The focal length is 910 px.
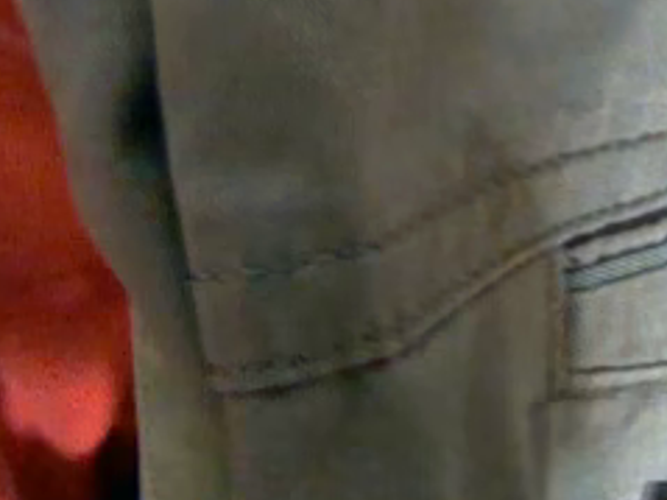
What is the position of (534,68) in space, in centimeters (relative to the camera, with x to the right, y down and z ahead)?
(2.3, -2.1, 10.2)

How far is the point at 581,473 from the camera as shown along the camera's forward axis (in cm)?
11.2

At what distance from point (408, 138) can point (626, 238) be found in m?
0.036

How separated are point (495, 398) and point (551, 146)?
30mm

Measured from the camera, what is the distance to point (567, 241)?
10.7cm

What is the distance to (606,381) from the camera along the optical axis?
0.370 feet

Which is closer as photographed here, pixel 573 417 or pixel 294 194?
pixel 294 194

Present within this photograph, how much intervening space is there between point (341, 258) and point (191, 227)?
15 mm

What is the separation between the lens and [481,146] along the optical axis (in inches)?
3.94

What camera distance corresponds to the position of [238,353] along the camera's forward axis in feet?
0.292

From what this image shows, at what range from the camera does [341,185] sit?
0.089 meters

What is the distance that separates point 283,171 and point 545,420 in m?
0.046

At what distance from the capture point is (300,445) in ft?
0.294

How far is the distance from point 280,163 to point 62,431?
53 mm

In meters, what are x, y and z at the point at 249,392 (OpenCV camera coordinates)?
(-0.008, 0.014, 0.089)

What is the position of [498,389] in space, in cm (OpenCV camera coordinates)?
(1.9, 1.6, 10.2)

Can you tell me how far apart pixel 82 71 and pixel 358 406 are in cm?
4.2

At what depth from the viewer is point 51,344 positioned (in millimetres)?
117

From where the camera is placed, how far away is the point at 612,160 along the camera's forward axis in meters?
0.108
